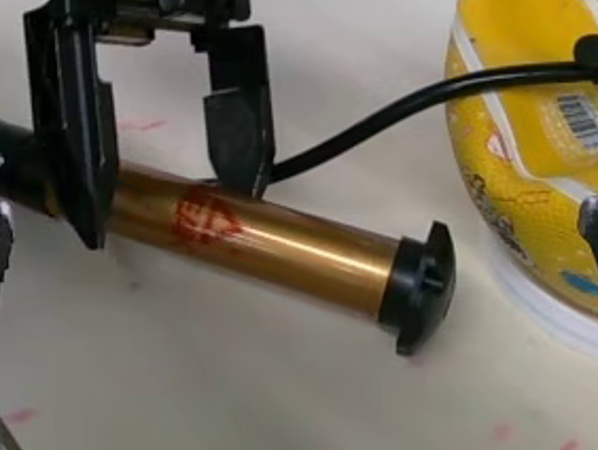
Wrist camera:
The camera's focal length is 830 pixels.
> How far away does the surface at (541, 100) sit from the point where this was shot in meters?
0.298 m
> Depth reading at the surface at (183, 359) in meters?
0.288 m
> Are the camera and the surface at (164, 247) separated by more than 0.7 m? Return a boolean.
false
> What's the distance to the surface at (490, 45) from the camera position in meters?
0.313 m
> depth from camera for the surface at (543, 336)
I need it in meters.
0.315 m
